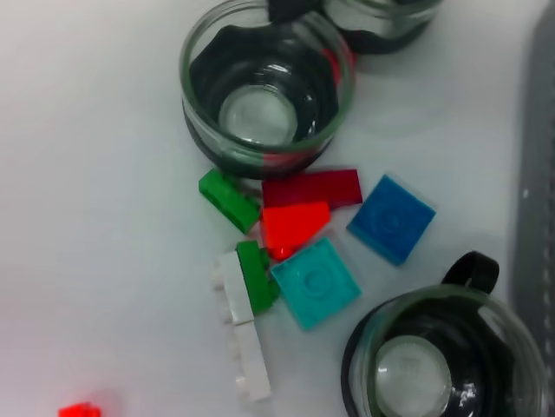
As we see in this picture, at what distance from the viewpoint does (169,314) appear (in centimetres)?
23.9

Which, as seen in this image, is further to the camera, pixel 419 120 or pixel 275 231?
pixel 419 120

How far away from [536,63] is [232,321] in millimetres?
216

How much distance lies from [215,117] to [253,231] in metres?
0.06

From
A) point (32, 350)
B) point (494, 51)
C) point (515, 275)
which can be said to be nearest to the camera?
point (32, 350)

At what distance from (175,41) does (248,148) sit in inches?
3.80

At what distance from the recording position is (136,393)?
0.747 feet

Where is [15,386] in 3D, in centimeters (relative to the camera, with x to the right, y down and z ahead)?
(-11.2, 7.3, 22.2)

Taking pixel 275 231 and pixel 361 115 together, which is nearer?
pixel 275 231

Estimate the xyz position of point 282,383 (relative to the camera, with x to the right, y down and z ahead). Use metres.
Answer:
(0.000, 0.077, 0.237)

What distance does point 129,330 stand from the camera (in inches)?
9.24

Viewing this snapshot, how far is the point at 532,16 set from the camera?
1.029 feet

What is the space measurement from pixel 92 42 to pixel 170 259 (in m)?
0.12

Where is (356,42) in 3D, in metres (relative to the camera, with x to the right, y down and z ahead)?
(0.038, -0.088, 0.275)

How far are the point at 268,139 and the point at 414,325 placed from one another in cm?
11.5

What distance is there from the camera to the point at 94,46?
272 millimetres

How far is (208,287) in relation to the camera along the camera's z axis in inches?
9.63

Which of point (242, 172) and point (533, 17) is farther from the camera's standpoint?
point (533, 17)

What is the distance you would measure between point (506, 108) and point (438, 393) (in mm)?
160

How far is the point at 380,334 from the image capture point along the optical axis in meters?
0.21

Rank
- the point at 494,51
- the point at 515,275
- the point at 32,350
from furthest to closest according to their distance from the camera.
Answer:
the point at 494,51, the point at 515,275, the point at 32,350

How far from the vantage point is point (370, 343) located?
8.40 inches

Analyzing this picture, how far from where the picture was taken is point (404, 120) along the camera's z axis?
28.4 cm
